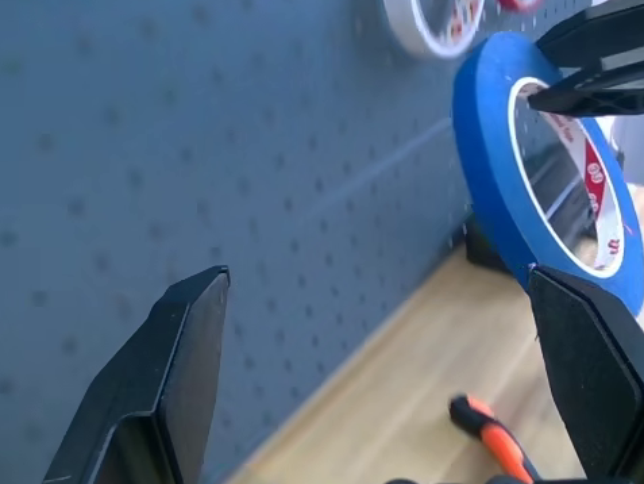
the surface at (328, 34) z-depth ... 29.4 centimeters
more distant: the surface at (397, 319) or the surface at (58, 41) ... the surface at (397, 319)
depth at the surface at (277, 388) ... 33.3 centimeters
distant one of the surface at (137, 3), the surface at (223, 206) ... the surface at (223, 206)
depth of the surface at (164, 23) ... 22.0 centimeters
